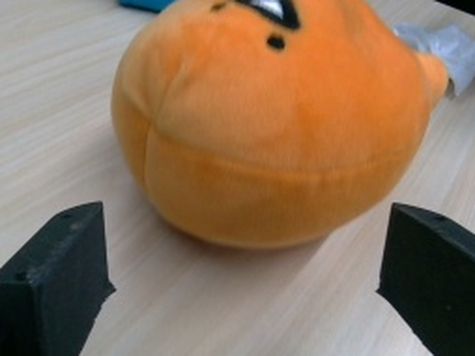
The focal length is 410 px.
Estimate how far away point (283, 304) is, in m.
0.178
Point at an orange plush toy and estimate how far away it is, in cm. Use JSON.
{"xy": [272, 117], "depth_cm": 13.2}
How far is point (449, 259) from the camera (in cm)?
7.8
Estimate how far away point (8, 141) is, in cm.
22.1
